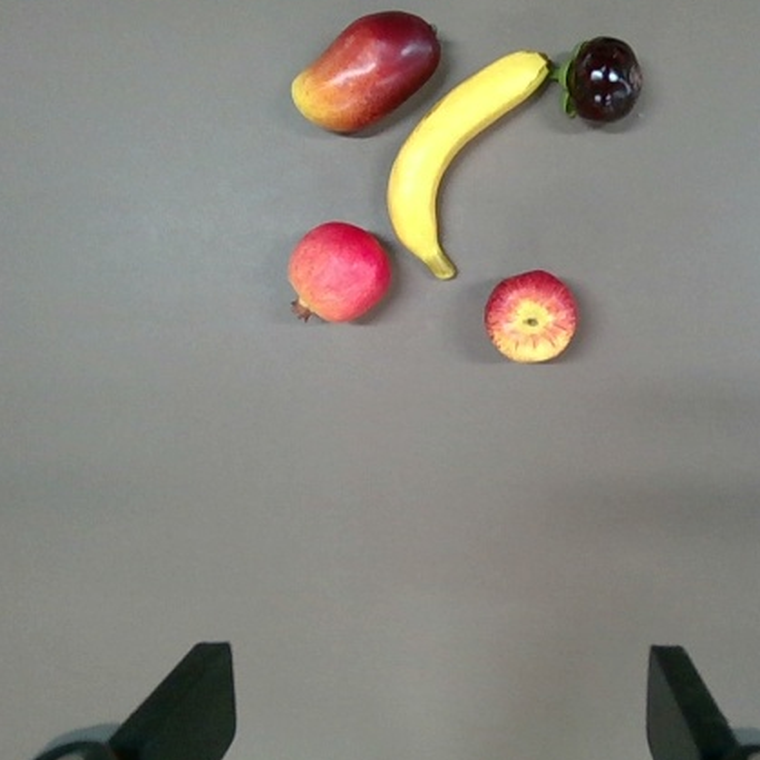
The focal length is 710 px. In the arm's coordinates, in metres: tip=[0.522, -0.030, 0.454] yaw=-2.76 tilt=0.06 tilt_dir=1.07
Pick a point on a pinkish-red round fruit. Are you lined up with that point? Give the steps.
Pinkish-red round fruit: pixel (340, 263)
Going straight down, the gripper lands at: (498, 419)
Gap right in the image ~ -0.117 m
Gap up in the image ~ 0.132 m
Image right, in the arm's axes = (cos(yaw), sin(yaw)) = (cos(-2.76), sin(-2.76)) = (-0.928, -0.372)
Image up, in the arm's axes = (-sin(yaw), cos(yaw)) = (0.372, -0.928)
Move = gap right * image right + gap up * image up = -0.117 * (-0.928, -0.372) + 0.132 * (0.372, -0.928) = (0.158, -0.079) m
Goal = tip + move = (0.522, -0.030) + (0.158, -0.079) = (0.680, -0.109) m
Distance to move = sqrt(0.158**2 + (-0.079)**2) = 0.177 m
Lined up (within 0.02 m)? 0.177 >= 0.02, so no
